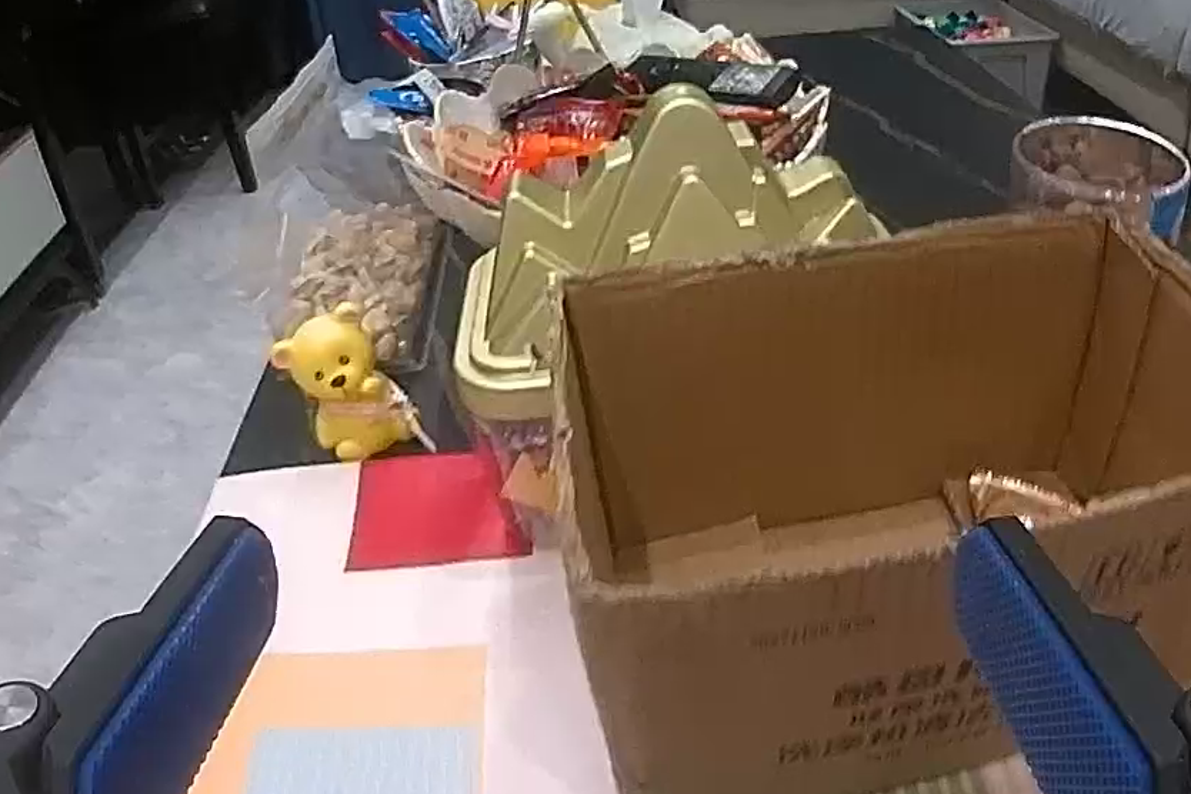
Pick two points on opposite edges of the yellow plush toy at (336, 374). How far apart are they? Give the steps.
Real span ≈ 8.5 cm
Opposite edges: (307, 319), (378, 453)
Span in pixels = √((378 - 307)² + (453 - 319)²) = 152 px
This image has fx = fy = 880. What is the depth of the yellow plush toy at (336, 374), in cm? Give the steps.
Depth = focal length × real span / span in pixels = 880 × 8.5 / 152 = 49.2 cm
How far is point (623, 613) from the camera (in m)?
0.20
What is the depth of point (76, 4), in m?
1.33
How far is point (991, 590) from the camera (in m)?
0.10
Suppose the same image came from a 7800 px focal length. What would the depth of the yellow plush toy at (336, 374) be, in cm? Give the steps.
Depth = focal length × real span / span in pixels = 7800 × 8.5 / 152 = 436.2 cm
